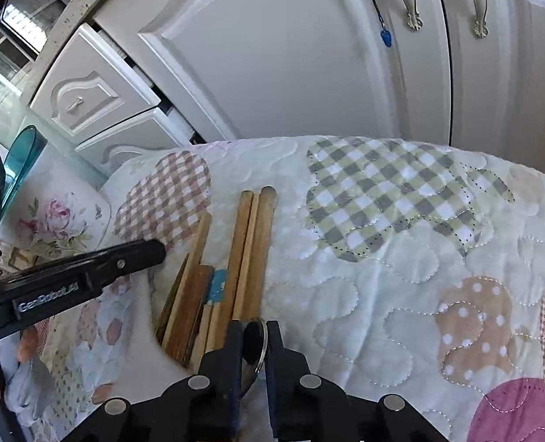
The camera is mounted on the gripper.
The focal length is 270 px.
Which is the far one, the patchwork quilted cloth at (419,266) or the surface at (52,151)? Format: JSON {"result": "surface at (52,151)"}
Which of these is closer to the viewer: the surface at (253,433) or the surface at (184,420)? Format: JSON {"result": "surface at (184,420)"}
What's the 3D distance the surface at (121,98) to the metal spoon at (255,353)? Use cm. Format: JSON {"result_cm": 50.6}
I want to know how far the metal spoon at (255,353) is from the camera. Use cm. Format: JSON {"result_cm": 11.4}
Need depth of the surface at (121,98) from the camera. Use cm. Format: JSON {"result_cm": 41.7}
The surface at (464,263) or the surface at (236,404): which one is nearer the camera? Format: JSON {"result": "surface at (236,404)"}
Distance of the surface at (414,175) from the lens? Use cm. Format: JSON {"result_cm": 14.0}
